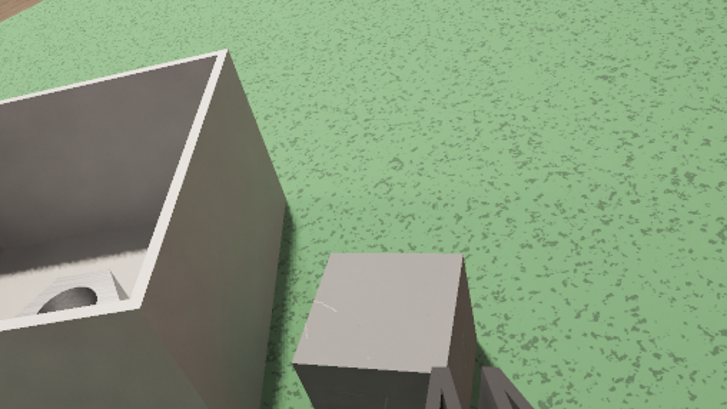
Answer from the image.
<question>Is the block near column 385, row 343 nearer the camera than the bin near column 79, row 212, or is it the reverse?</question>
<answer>The block.</answer>
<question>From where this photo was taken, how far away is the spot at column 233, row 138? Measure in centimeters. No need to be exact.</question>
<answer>About 22 centimeters.</answer>
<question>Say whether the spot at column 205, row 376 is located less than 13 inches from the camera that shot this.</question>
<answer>Yes.</answer>
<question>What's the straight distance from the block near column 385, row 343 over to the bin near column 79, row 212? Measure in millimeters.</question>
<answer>About 187 millimeters.</answer>
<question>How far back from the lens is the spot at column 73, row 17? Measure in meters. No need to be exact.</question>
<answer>About 0.57 meters.</answer>
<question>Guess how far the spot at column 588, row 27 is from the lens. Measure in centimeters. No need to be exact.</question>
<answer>About 34 centimeters.</answer>
